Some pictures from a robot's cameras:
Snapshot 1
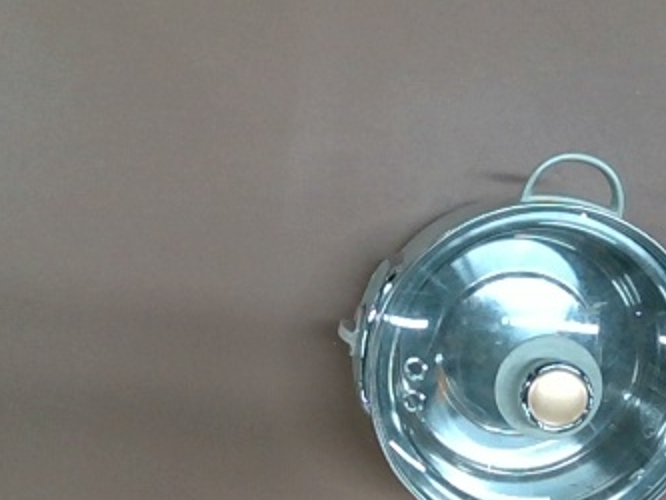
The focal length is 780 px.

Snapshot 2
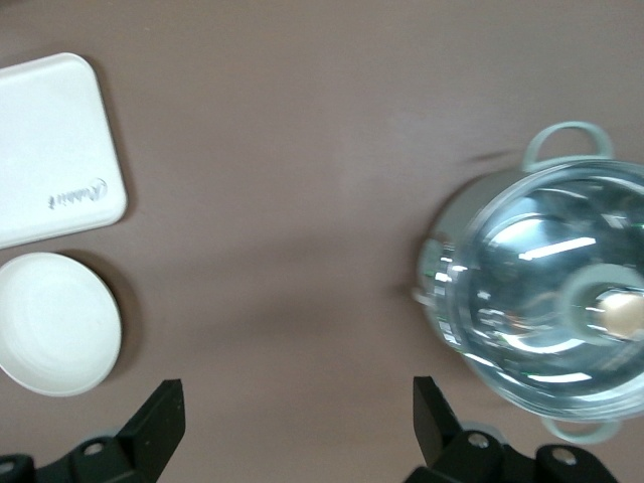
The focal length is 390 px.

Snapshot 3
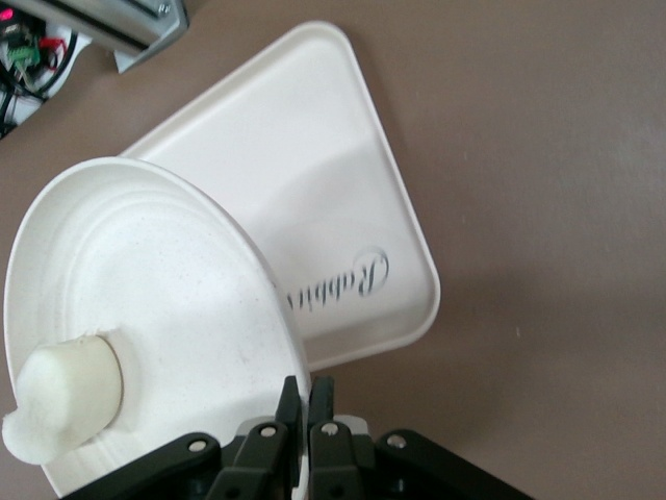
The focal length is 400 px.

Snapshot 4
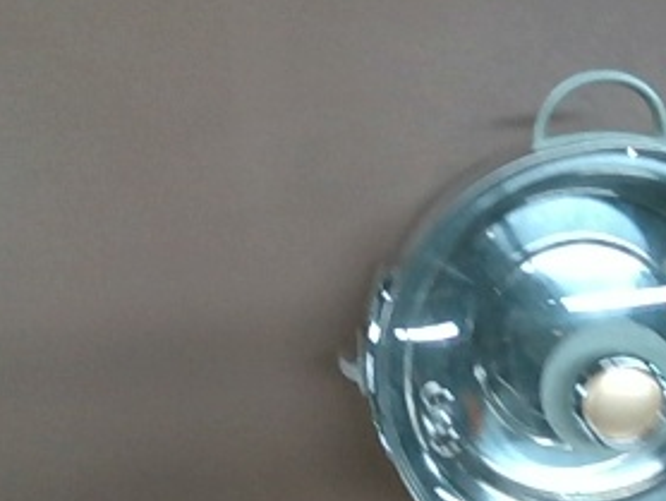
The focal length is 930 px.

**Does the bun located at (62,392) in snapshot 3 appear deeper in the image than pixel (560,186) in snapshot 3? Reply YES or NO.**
NO

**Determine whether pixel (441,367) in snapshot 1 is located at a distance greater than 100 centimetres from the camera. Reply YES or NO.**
NO

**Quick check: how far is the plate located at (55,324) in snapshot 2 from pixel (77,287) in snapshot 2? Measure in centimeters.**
Somewhere around 6.7 centimetres.

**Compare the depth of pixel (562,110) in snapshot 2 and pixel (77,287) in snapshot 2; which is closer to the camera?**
Pixel (562,110) in snapshot 2 is closest.

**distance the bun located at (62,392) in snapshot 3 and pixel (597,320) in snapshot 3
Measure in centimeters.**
Close to 26.2 centimetres.

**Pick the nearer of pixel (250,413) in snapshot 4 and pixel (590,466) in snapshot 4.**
Pixel (590,466) in snapshot 4 is closer to the camera.

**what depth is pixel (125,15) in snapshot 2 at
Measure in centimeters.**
About 48.1 centimetres.

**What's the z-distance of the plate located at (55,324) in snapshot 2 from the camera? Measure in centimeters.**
The depth is 54.0 centimetres.

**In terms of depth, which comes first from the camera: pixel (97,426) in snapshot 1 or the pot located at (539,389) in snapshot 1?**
That's the pot located at (539,389) in snapshot 1.

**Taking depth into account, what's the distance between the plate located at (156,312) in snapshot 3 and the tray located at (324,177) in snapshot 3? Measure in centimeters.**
approx 14.2 centimetres

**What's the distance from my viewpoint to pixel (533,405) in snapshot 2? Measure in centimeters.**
About 36.4 centimetres.

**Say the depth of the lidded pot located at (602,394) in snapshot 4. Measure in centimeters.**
Looks like 41.4 centimetres.

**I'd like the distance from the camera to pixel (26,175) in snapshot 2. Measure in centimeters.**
Somewhere near 51.4 centimetres.

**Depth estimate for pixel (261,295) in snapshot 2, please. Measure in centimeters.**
51.3 centimetres or so.

